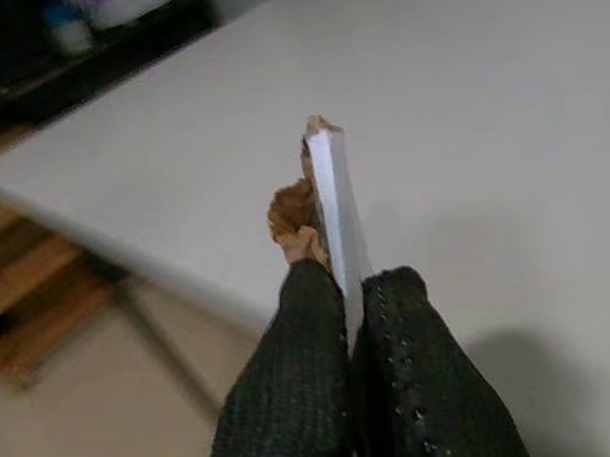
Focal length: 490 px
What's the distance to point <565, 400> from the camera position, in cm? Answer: 14.2
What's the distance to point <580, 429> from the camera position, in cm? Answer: 13.5
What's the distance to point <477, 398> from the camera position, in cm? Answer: 6.3
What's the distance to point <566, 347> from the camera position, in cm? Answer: 15.5
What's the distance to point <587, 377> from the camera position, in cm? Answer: 14.6
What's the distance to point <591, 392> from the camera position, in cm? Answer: 14.2
